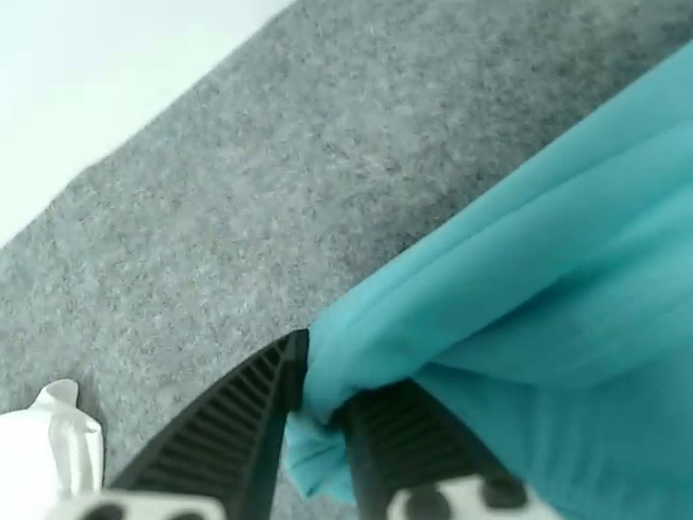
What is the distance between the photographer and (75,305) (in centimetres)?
24.7

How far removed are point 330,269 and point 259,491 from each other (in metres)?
0.115

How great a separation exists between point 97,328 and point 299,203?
11.9 centimetres

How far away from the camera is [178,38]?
236mm

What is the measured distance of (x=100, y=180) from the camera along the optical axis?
0.261 metres

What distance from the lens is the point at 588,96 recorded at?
0.174 m

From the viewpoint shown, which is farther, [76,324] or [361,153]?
[76,324]

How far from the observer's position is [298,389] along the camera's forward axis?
0.120 metres

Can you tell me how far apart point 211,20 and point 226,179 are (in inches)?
3.04

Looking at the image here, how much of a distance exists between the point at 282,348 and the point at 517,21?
0.155m

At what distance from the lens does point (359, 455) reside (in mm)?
99

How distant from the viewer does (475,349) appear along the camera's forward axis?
14.3cm

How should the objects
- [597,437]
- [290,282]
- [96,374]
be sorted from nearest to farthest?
[597,437], [290,282], [96,374]

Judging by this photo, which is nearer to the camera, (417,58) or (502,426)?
(502,426)

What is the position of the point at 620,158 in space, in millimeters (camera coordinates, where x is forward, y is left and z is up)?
(123, -68, 25)

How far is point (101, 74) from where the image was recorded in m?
0.236

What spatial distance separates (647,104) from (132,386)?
0.221 m

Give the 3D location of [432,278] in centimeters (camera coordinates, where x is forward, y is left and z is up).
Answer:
(12.3, -2.1, -0.5)

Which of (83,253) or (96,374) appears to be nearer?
(96,374)

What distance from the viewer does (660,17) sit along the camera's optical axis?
0.559ft

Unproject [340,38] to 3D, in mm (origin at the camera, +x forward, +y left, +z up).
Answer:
(221, 3, 99)

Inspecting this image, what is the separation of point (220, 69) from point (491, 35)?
0.130 metres

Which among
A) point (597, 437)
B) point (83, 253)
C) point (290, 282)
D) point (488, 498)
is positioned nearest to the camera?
point (488, 498)
